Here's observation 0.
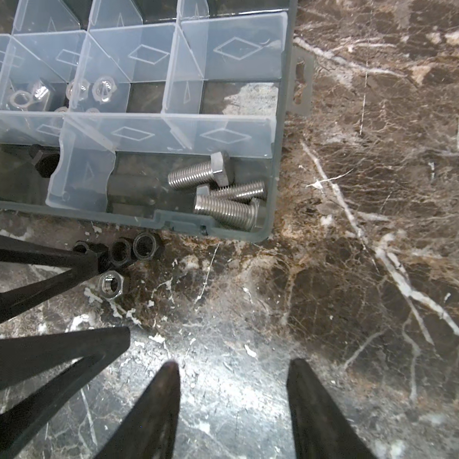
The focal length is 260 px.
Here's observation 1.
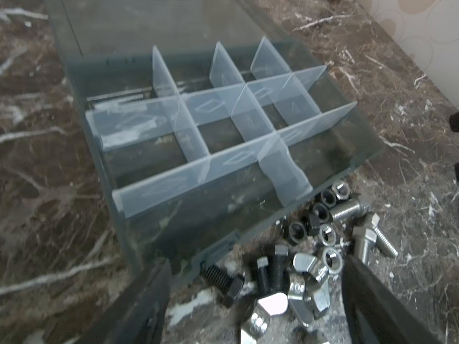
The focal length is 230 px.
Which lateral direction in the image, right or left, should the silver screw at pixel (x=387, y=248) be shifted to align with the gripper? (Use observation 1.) left
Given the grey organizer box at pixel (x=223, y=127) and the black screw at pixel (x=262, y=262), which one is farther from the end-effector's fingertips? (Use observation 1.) grey organizer box
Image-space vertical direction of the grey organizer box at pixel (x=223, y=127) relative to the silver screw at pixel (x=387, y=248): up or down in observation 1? up
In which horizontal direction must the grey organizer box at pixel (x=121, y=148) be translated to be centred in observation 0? right
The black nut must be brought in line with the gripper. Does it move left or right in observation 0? right
